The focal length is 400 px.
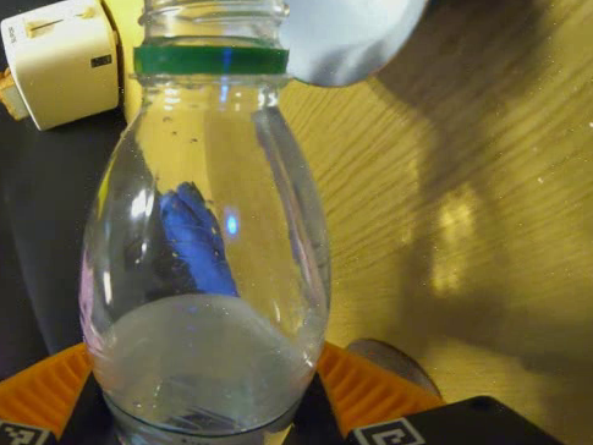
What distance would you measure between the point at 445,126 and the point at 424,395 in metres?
0.102

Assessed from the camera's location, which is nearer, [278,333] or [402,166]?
[278,333]

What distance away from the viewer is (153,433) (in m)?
0.088

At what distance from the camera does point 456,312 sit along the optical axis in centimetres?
17.6

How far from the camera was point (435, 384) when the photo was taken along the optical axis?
0.207 metres

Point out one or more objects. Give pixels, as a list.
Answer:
- clear water bottle [203, 237]

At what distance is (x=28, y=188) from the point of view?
449 millimetres

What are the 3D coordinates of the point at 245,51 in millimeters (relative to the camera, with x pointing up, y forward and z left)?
(37, 69, 9)

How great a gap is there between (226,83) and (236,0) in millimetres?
20

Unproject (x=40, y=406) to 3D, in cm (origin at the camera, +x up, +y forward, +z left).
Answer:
(-5.9, 7.6, 6.0)

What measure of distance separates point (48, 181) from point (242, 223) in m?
0.520

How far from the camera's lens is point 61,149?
0.501 meters

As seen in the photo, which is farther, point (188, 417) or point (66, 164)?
point (66, 164)

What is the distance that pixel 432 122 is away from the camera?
0.140 meters

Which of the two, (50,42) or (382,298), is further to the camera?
(50,42)

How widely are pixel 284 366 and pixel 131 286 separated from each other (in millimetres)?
43

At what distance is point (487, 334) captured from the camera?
16.3 centimetres

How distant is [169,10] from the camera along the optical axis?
6.5cm
